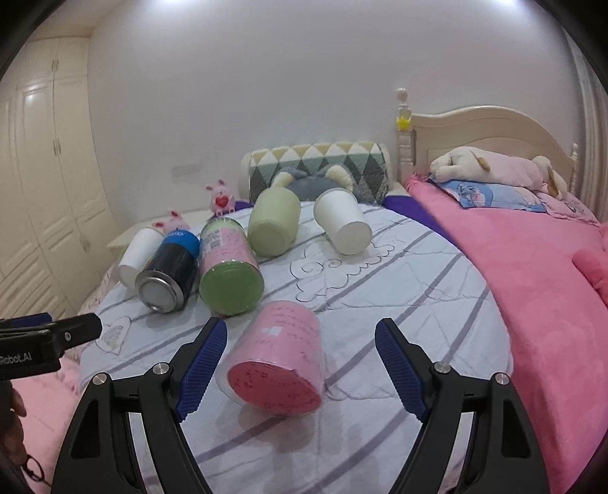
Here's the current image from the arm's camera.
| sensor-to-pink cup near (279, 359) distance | 12cm |
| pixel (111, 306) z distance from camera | 26cm |
